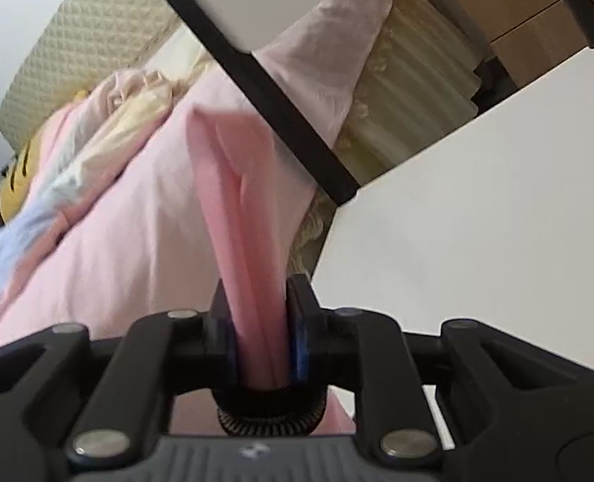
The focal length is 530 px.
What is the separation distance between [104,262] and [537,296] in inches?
13.27

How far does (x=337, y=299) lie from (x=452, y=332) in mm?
339

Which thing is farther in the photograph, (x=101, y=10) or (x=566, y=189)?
(x=101, y=10)

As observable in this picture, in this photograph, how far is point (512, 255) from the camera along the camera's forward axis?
0.32m

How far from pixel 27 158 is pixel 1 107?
0.39 m

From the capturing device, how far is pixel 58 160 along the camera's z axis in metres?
0.90

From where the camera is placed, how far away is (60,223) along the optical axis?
1.819 feet

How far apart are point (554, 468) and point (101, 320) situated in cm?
37.7

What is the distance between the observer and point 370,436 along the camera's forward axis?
0.06 m

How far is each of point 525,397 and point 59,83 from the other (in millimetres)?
1962

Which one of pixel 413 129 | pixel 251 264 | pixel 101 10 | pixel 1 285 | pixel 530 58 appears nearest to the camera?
pixel 251 264

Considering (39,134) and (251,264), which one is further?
(39,134)

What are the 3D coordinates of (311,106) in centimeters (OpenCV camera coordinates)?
(1.8, -15.8, 60.6)

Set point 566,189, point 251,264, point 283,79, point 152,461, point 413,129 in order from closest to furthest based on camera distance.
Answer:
point 152,461 → point 251,264 → point 566,189 → point 283,79 → point 413,129

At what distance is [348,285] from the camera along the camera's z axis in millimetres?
434

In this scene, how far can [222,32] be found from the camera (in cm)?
50.0

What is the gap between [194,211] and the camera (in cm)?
47.2

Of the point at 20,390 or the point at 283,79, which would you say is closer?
the point at 20,390

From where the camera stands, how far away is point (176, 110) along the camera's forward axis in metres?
0.75

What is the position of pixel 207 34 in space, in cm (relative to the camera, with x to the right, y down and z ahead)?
(-9.1, -21.0, 49.9)

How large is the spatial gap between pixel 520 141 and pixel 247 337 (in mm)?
363

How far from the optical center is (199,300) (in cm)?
43.5

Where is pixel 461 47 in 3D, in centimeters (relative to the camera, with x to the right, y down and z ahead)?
(37.1, -41.7, 106.7)
